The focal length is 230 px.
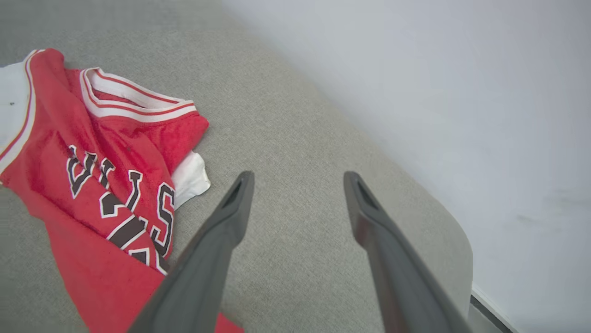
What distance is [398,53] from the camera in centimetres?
45.4

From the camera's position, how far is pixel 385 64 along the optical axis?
1.572 ft

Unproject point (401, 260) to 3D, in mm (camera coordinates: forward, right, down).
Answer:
(65, 31, 28)

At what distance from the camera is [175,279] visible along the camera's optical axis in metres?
0.061

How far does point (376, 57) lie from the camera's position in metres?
0.482

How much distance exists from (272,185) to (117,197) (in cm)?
16.7

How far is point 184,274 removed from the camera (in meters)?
0.063

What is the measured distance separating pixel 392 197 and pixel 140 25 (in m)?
0.498

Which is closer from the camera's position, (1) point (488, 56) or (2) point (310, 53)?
(1) point (488, 56)

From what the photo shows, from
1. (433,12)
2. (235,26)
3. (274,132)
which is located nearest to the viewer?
(274,132)

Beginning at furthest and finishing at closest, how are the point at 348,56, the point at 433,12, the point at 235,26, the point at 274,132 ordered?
the point at 348,56, the point at 235,26, the point at 433,12, the point at 274,132

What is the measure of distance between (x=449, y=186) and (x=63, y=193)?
2.331 feet

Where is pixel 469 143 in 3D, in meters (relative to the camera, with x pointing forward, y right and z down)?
(0.478, 0.380, -0.045)

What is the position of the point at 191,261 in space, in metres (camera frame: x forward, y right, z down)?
(0.066, -0.030, 0.029)

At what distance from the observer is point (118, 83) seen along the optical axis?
25.4 cm

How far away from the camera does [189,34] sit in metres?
0.372

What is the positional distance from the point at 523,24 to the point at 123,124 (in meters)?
0.568

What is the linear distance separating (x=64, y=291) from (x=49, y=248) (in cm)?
4.5

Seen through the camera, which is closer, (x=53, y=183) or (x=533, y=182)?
(x=53, y=183)

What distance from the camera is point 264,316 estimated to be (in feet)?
0.798

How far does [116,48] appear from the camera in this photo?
0.309 metres

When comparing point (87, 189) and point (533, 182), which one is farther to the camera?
point (533, 182)

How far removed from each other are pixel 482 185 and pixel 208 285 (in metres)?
0.647
